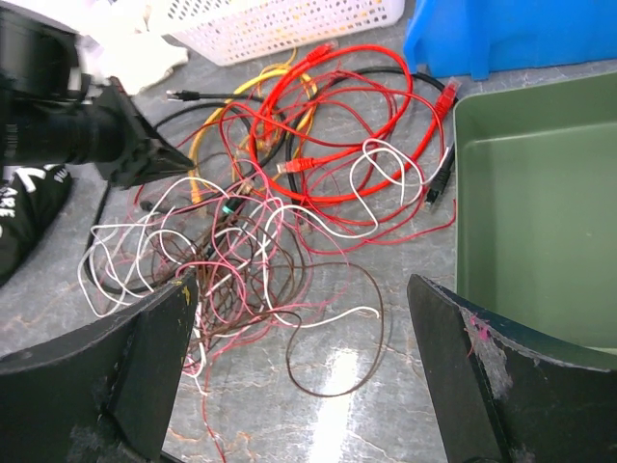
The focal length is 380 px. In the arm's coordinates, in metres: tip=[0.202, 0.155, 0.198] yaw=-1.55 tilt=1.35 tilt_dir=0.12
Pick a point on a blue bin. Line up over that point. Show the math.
Blue bin: pixel (476, 38)
Where the gripper would land: (402, 352)
Offset right in the image ≈ 0.109 m
Offset up in the image ≈ 0.249 m
Image right, in the arm's axes = (cos(yaw), sin(yaw)) = (cos(-1.55), sin(-1.55)) = (0.021, -1.000)
Image up, in the arm's axes = (-sin(yaw), cos(yaw)) = (1.000, 0.021)
Move = offset right × image right + offset up × image up = 0.109 × (0.021, -1.000) + 0.249 × (1.000, 0.021) = (0.251, -0.104) m
New position = tip + move = (0.202, 0.155) + (0.251, -0.104) = (0.453, 0.051) m
Length of the move = √(0.251² + (-0.104)²) = 0.272 m
Already lined up (within 0.02 m)? 0.272 ≥ 0.02, so no
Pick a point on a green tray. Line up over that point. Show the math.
Green tray: pixel (536, 153)
Where the gripper would land: (402, 352)
Offset right in the image ≈ 0.134 m
Offset up in the image ≈ 0.151 m
Image right, in the arm's axes = (cos(yaw), sin(yaw)) = (cos(-1.55), sin(-1.55)) = (0.021, -1.000)
Image up, in the arm's axes = (-sin(yaw), cos(yaw)) = (1.000, 0.021)
Move = offset right × image right + offset up × image up = 0.134 × (0.021, -1.000) + 0.151 × (1.000, 0.021) = (0.154, -0.131) m
New position = tip + move = (0.202, 0.155) + (0.154, -0.131) = (0.356, 0.024) m
Length of the move = √(0.154² + (-0.131)²) = 0.202 m
Already lined up (within 0.02 m)? 0.202 ≥ 0.02, so no
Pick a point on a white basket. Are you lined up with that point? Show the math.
White basket: pixel (228, 31)
Where the gripper would land: (402, 352)
Offset right in the image ≈ -0.150 m
Offset up in the image ≈ 0.385 m
Image right, in the arm's axes = (cos(yaw), sin(yaw)) = (cos(-1.55), sin(-1.55)) = (0.021, -1.000)
Image up, in the arm's axes = (-sin(yaw), cos(yaw)) = (1.000, 0.021)
Move = offset right × image right + offset up × image up = -0.150 × (0.021, -1.000) + 0.385 × (1.000, 0.021) = (0.382, 0.158) m
New position = tip + move = (0.202, 0.155) + (0.382, 0.158) = (0.584, 0.313) m
Length of the move = √(0.382² + 0.158²) = 0.413 m
Lined up (within 0.02 m)? 0.413 ≥ 0.02, so no
